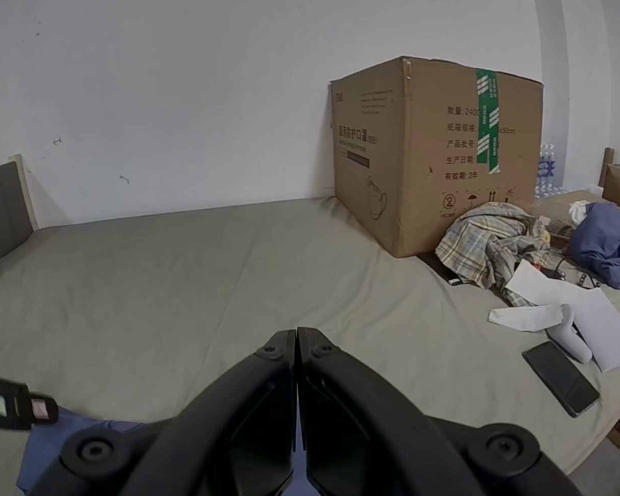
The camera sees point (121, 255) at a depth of 760 millimetres.
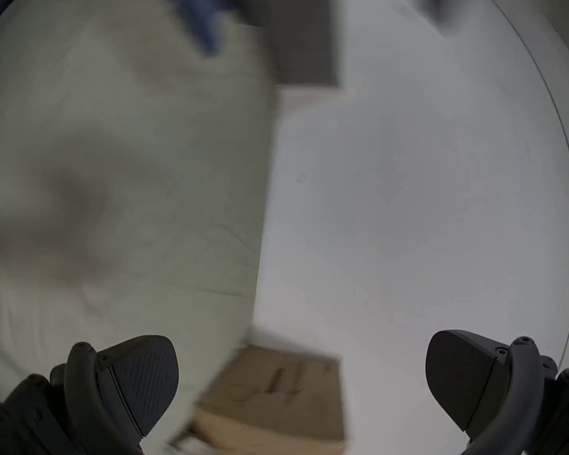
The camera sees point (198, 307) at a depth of 584 millimetres.
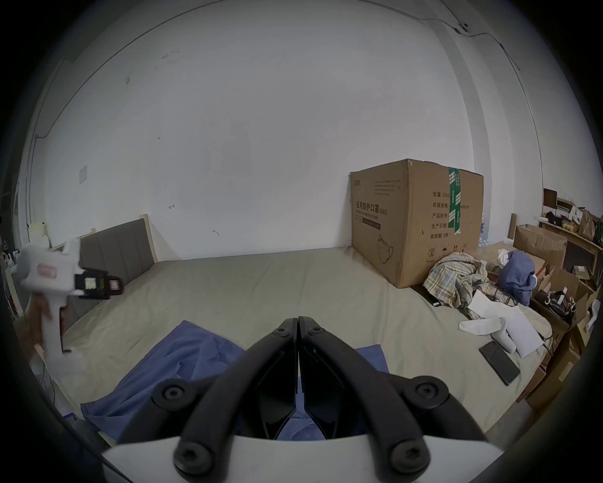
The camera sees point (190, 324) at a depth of 466 millimetres.
